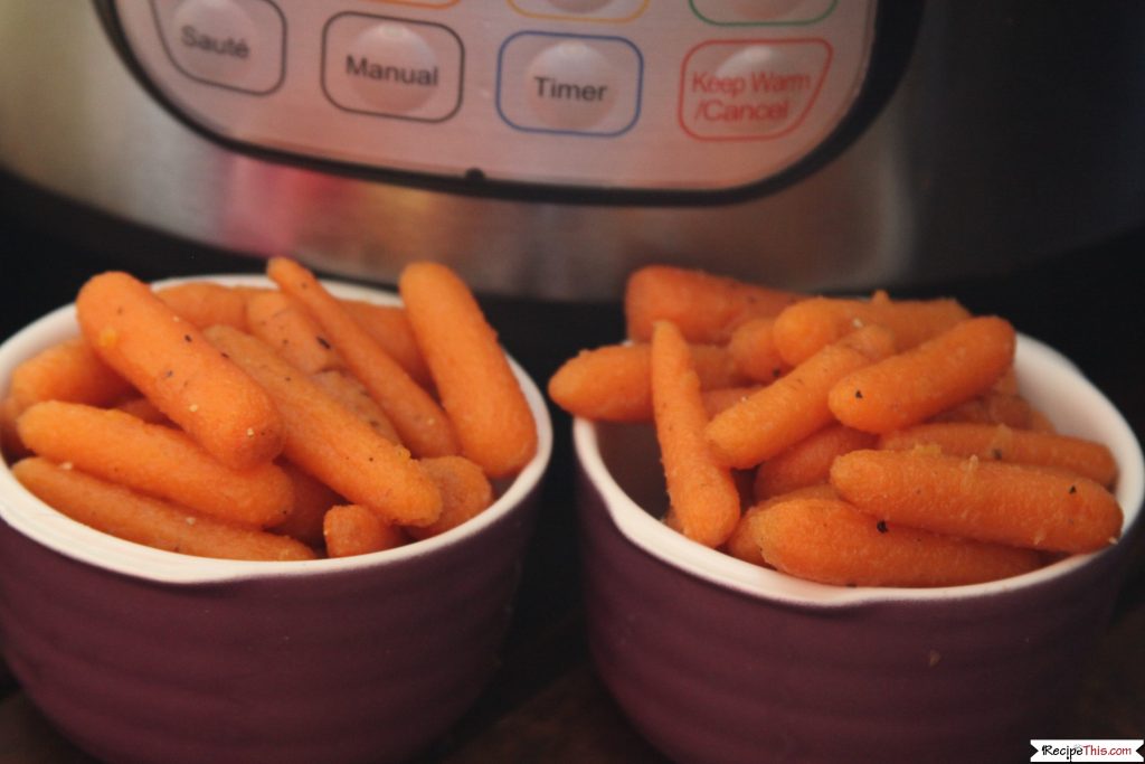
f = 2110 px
So how far away from us is the baby carrot located at (149, 517) in this picture?

348mm

dist the keep warm /cancel button located at (750, 87) to the point at (315, 210)?

86mm

Range to the timer button located at (569, 84)?

381mm

how far is it the baby carrot located at (149, 517) to the manual button located at (393, 66)

94mm

Work out how far the manual button located at (393, 66) is from the camera's viewpoint.

381mm

What is the depth value of the point at (474, 439)?

372mm

Which one is less deep in the scene, the point at (863, 527) or the point at (315, 210)?

The point at (863, 527)

How far off is the keep warm /cancel button located at (750, 87) from whoever took this picture?

383mm

